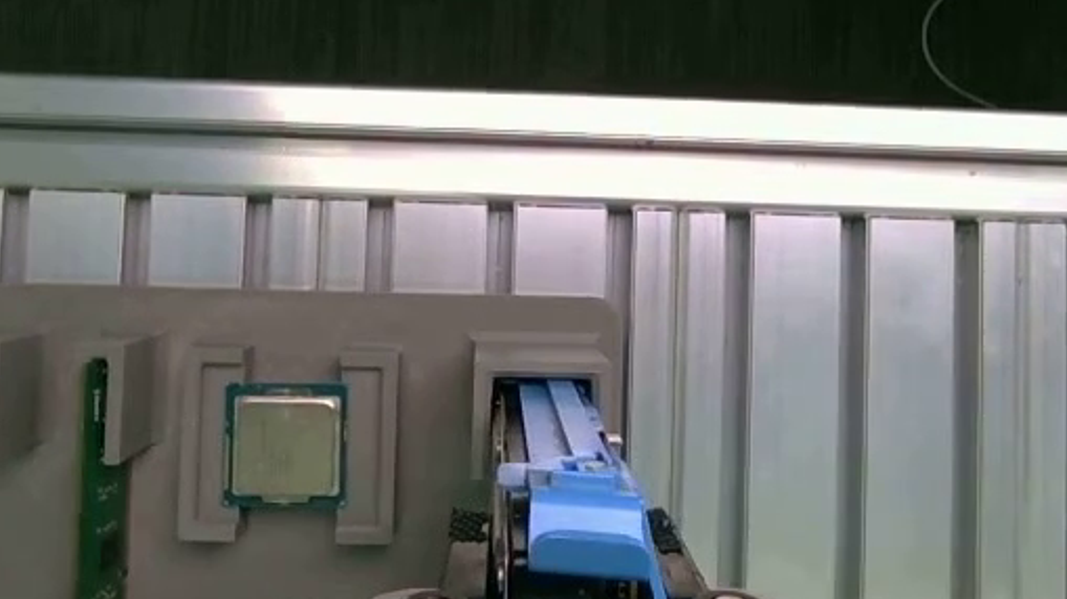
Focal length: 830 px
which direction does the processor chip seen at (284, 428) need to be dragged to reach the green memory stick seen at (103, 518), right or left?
left

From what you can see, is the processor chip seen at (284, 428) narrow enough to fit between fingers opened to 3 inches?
yes

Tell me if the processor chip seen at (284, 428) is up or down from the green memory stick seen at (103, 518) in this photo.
up

